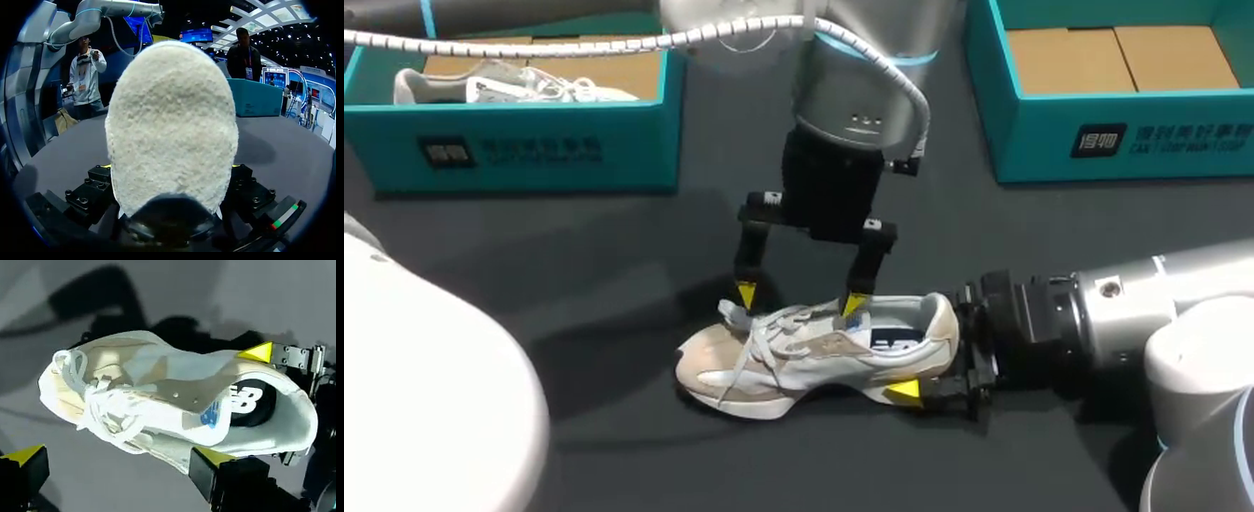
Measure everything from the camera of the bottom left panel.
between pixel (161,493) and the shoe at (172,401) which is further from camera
pixel (161,493)

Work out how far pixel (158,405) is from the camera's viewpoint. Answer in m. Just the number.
0.143

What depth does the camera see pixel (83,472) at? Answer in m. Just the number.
0.287

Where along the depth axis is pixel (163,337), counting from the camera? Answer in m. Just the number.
0.224

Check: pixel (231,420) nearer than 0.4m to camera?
Yes

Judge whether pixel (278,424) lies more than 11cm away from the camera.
Yes

